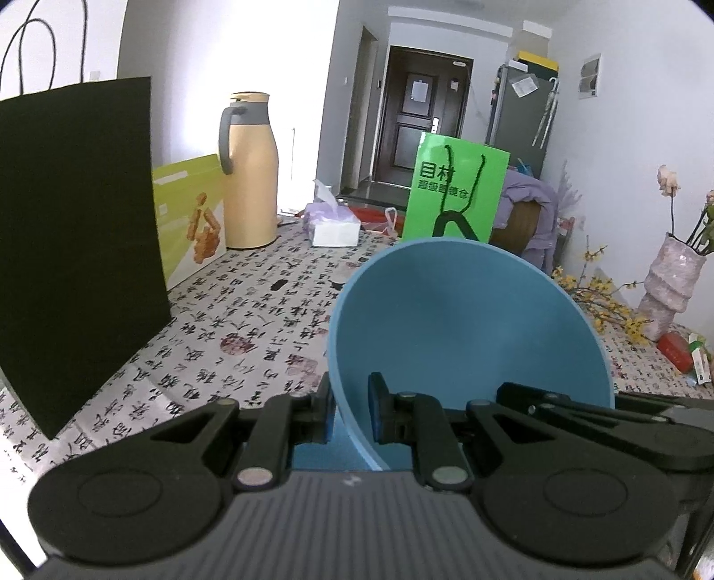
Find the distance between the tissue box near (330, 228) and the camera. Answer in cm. roughly 73 cm
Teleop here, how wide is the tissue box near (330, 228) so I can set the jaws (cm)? roughly 9 cm
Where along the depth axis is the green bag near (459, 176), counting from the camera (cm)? roughly 61 cm
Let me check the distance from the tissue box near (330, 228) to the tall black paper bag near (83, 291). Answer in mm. roughly 531 mm
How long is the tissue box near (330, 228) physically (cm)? roughly 13 cm
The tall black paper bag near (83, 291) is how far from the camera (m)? roughly 0.28 m
